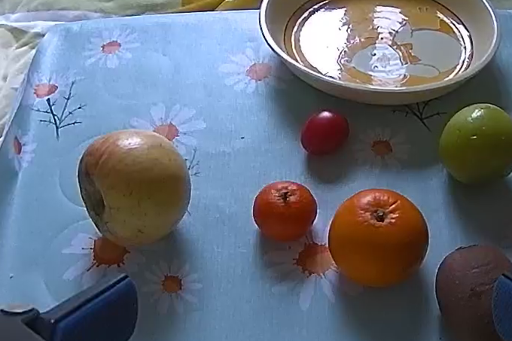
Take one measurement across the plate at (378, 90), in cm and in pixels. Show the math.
True size ≈ 19.4 cm
Edge pixels: (261, 7), (496, 51)
Size in pixels = √((496 − 261)² + (51 − 7)²) = 239 px
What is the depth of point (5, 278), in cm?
32.1
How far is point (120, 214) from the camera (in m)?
0.303
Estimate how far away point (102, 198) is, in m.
0.305
